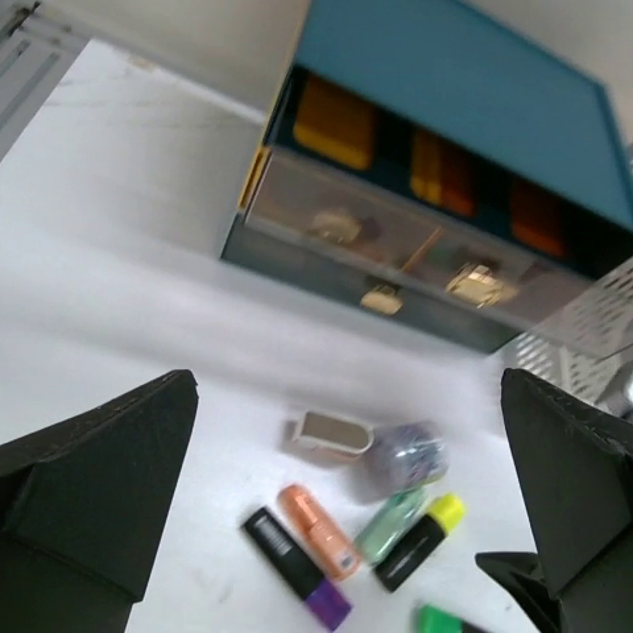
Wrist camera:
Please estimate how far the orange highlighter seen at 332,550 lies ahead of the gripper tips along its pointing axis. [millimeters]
36 mm
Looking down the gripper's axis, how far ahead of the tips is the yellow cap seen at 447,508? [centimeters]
8.4 cm
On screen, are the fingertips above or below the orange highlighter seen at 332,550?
above
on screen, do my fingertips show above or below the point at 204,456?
above
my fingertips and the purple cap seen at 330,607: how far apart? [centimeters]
31.0 cm
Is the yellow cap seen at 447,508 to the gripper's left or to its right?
right
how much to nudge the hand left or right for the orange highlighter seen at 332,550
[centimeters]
left by 2.0 cm
